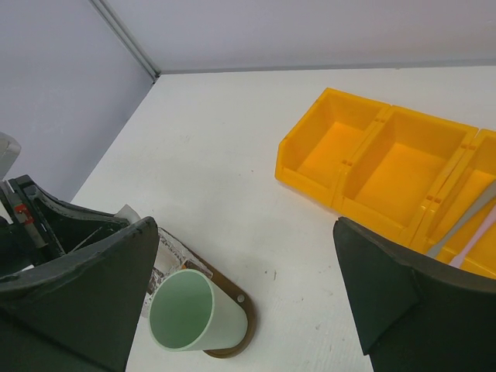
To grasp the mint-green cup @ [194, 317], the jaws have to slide left.
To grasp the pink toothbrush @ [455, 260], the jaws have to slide right.
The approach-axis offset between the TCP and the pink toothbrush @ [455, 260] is 8 centimeters.
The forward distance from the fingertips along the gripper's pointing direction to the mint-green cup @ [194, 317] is 4 centimeters.
